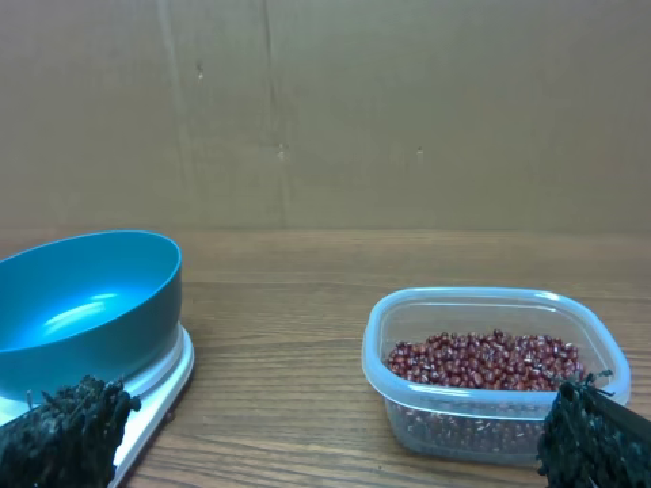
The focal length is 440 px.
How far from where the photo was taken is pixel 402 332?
345 millimetres

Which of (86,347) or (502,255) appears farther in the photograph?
(502,255)

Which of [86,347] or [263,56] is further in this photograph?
[263,56]

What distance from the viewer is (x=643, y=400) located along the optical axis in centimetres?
31.8

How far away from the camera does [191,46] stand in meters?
0.58

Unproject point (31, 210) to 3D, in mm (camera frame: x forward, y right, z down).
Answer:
(726, -476, -54)

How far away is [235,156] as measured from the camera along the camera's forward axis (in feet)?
2.06

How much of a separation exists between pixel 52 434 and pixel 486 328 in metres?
0.32

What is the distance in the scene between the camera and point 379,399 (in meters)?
0.34

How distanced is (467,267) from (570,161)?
0.20 metres

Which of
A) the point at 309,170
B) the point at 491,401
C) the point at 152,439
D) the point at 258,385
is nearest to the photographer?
the point at 491,401

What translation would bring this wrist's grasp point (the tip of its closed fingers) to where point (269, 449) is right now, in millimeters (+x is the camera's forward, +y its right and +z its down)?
(211, -42, 108)

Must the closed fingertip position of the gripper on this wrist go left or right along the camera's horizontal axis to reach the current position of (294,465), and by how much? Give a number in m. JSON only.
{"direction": "left", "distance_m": 0.023}

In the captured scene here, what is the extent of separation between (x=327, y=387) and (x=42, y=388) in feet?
0.64

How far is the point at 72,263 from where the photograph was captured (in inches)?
15.68

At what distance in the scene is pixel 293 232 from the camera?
64.7cm

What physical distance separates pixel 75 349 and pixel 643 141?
0.63 metres

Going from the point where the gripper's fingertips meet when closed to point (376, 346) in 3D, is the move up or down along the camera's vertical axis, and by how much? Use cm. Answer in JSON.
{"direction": "down", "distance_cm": 3.2}

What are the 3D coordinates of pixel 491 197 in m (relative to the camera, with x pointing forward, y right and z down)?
(0.586, 0.225, -0.063)

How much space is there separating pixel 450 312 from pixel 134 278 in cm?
28.2

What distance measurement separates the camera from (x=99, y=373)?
28.6 centimetres

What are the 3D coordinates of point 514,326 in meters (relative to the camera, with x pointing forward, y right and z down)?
(0.334, 0.146, 0.063)

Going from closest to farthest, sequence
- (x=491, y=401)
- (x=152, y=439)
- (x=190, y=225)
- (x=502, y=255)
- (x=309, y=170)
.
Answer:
(x=491, y=401), (x=152, y=439), (x=502, y=255), (x=309, y=170), (x=190, y=225)

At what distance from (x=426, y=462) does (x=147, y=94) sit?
57.3 centimetres

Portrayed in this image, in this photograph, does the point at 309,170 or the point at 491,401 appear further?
the point at 309,170

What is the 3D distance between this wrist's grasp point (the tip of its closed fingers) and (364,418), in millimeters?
249

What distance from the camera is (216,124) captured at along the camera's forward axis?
0.61 m
